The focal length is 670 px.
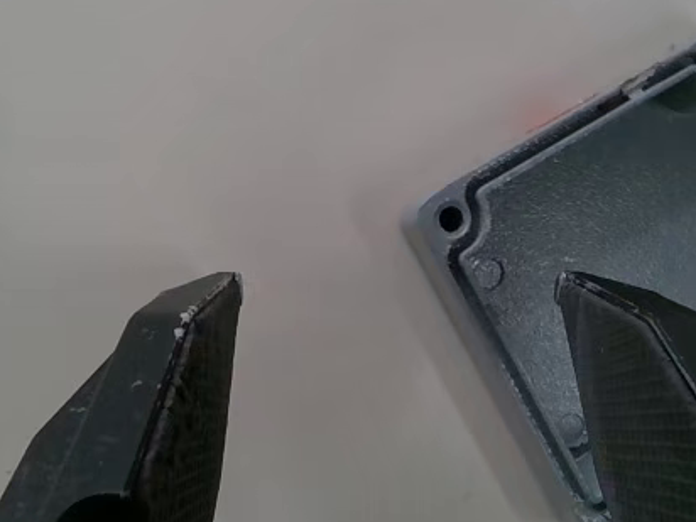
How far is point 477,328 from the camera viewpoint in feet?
0.395

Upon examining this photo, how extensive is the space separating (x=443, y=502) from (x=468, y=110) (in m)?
0.073

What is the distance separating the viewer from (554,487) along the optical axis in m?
0.127

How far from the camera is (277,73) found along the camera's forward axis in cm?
11.9

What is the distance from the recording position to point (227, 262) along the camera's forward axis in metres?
0.119

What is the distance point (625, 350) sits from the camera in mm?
79

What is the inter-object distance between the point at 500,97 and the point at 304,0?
0.131ft

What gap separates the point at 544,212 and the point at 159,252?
0.230 ft

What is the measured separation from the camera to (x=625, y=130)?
4.89 inches

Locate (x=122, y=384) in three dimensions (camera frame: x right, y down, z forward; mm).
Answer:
(-22, 12, 66)

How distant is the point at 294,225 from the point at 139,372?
0.058m

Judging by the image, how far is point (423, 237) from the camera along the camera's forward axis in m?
0.118

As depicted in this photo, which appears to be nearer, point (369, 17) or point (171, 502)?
point (171, 502)

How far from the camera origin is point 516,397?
122 mm

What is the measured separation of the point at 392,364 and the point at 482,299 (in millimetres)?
20

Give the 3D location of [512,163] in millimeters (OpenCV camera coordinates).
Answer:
(28, -17, 115)

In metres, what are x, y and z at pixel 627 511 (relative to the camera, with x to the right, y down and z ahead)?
(0.032, 0.029, 0.078)

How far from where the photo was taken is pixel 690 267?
0.420 feet

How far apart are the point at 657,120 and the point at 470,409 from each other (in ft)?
0.214

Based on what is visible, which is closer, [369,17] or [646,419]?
[646,419]
